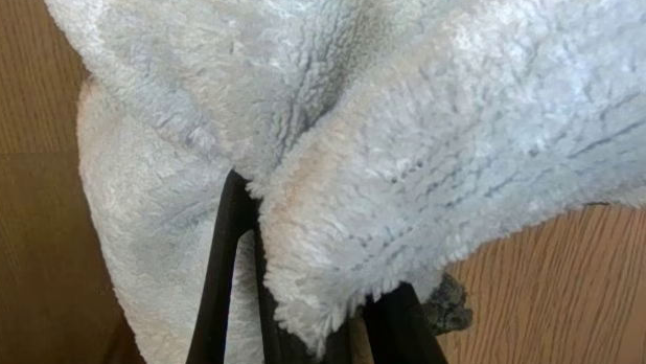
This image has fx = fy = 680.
**is the surface at column 68, row 88 more distant from the lens than the surface at column 1, row 345
(yes/no)**
no

**Calculate the distance from the surface at column 44, row 174 to the surface at column 635, row 263.**
45 centimeters

**Of the surface at column 44, row 174 and the surface at column 632, row 268, which is a longer way from the camera?**
the surface at column 632, row 268

**What's the z-distance of the surface at column 635, row 263 from the camera?**
54 centimeters

**what depth is the surface at column 482, row 275 at**
53 centimeters

**What distance is the surface at column 74, row 283 from the camera at?**
49 centimeters

